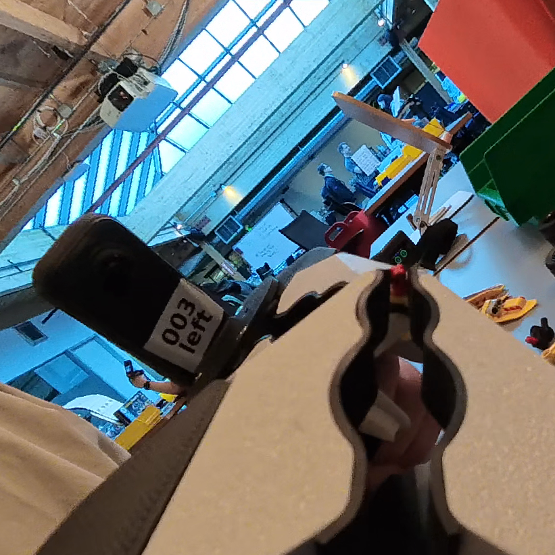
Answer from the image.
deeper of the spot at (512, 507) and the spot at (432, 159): spot at (432, 159)
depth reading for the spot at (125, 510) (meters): 0.077
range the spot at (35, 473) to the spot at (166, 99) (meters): 5.332
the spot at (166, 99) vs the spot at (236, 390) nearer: spot at (236, 390)
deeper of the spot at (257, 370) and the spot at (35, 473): spot at (35, 473)
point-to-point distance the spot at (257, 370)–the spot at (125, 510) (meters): 0.032
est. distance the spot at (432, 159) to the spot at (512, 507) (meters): 1.059
